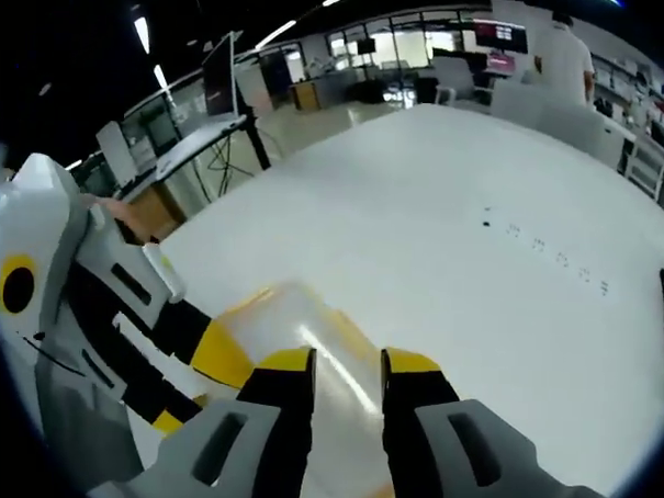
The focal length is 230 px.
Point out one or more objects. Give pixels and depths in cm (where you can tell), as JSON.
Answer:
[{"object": "round white table", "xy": [456, 222], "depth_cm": 28.2}, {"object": "container", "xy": [302, 326], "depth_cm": 23.4}, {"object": "stand", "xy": [223, 85], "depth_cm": 44.9}, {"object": "person", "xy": [560, 56]}]

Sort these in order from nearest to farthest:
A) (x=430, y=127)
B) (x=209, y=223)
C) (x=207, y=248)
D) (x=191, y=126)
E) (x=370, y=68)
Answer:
(x=207, y=248) → (x=209, y=223) → (x=430, y=127) → (x=370, y=68) → (x=191, y=126)

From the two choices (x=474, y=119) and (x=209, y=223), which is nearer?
(x=209, y=223)

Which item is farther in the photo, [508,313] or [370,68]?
[370,68]

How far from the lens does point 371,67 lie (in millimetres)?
3657

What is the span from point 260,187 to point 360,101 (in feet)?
15.721

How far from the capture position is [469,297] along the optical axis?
0.673ft

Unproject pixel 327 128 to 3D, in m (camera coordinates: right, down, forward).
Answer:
(-0.083, -1.806, 3.175)

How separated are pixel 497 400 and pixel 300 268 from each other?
265 millimetres

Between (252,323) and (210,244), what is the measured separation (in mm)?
213

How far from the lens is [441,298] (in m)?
0.215

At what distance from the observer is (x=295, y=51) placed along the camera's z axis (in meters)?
3.831

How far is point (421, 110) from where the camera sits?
2.296 ft

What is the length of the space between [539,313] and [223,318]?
0.366 metres

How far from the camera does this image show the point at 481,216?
27.7cm

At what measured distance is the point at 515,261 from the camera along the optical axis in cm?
21.4

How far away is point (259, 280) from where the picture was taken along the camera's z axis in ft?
0.964

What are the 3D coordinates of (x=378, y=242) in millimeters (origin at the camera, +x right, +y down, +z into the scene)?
(58, -8, 291)
